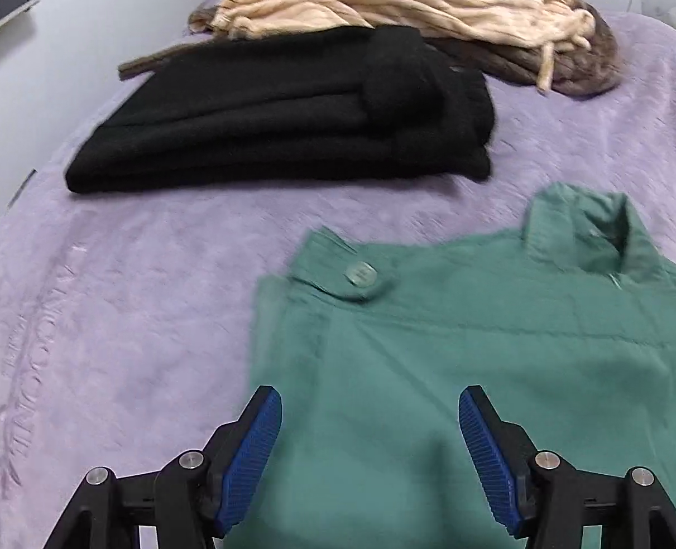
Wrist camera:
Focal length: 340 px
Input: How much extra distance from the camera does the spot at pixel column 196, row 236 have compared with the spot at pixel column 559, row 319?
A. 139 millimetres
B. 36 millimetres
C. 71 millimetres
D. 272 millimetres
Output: C. 71 millimetres
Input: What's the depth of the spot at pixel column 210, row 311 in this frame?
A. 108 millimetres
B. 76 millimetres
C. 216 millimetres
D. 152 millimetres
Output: C. 216 millimetres
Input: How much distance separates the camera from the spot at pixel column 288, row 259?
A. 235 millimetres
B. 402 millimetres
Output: A. 235 millimetres
